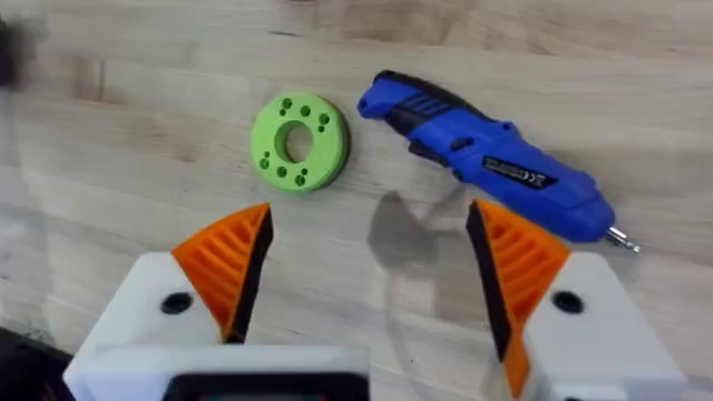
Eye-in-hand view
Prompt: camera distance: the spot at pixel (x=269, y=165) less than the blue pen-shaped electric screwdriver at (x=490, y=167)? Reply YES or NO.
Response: NO

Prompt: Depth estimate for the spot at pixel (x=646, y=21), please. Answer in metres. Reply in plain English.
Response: Measured from the camera, the spot at pixel (x=646, y=21) is 0.298 metres away.

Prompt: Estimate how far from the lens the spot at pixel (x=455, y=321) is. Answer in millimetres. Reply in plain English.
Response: The spot at pixel (x=455, y=321) lies at roughly 340 millimetres from the camera.

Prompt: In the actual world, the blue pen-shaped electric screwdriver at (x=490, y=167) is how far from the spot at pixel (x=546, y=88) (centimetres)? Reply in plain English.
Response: Measured in 3D, the distance from the blue pen-shaped electric screwdriver at (x=490, y=167) to the spot at pixel (x=546, y=88) is 8.9 centimetres.

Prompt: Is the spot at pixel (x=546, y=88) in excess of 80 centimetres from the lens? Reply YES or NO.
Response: NO

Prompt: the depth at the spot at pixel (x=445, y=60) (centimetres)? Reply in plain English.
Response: The spot at pixel (x=445, y=60) appears at a camera distance of 34.0 centimetres.

